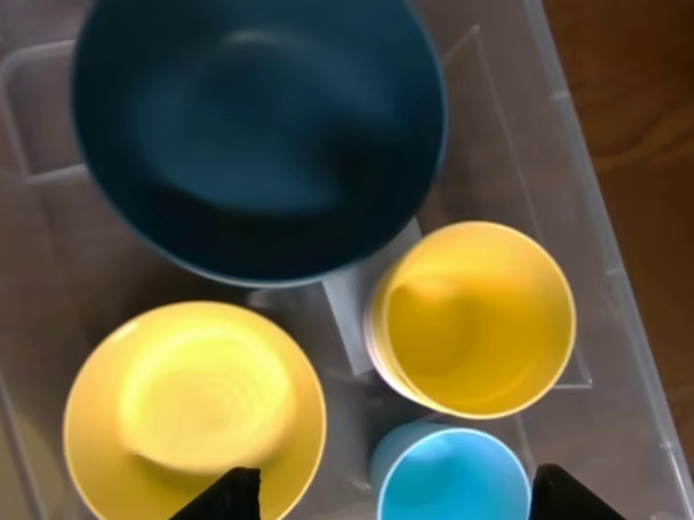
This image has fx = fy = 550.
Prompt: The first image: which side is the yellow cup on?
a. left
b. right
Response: b

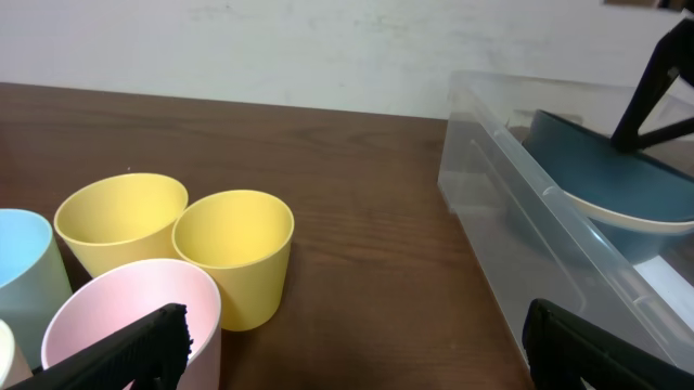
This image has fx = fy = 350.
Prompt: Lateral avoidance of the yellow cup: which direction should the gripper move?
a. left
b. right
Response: b

